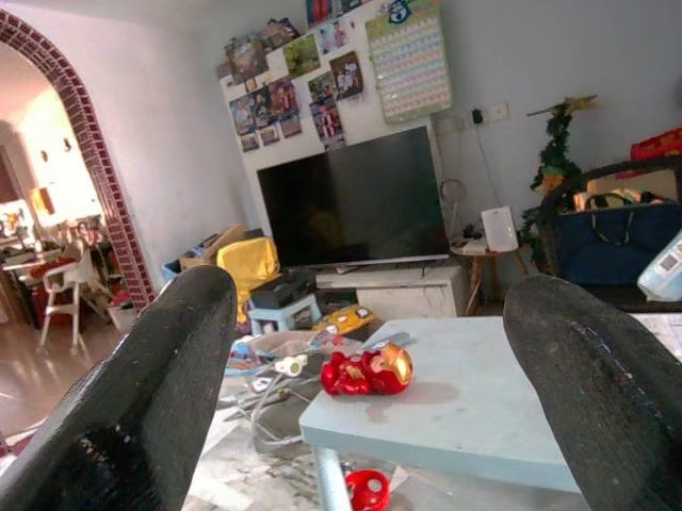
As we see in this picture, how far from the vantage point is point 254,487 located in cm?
134.6

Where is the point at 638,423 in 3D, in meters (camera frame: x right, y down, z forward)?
(0.042, 0.024, 0.062)

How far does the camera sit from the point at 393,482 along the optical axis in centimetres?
124.2

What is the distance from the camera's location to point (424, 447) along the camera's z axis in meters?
0.702

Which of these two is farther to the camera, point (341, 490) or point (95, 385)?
point (341, 490)

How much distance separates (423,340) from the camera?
1.061 m

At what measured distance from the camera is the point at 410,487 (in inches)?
47.88

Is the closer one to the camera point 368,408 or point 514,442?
point 514,442

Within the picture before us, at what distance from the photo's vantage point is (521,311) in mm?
97

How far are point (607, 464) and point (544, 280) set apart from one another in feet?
0.127

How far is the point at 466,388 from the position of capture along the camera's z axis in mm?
829

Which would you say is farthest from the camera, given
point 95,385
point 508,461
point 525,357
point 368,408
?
point 368,408

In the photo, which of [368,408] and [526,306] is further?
[368,408]

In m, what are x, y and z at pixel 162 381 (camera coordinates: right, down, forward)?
(-0.026, 0.018, 0.062)

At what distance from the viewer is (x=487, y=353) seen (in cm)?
93.5

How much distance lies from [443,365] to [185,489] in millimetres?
906

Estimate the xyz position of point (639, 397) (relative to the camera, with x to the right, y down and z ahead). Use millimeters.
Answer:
(42, 20, 61)

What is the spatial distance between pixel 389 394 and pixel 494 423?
0.705 feet

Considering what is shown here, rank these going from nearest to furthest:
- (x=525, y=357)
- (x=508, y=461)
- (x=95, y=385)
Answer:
(x=95, y=385), (x=525, y=357), (x=508, y=461)

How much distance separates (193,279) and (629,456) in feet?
0.267

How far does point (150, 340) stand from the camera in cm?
6.7
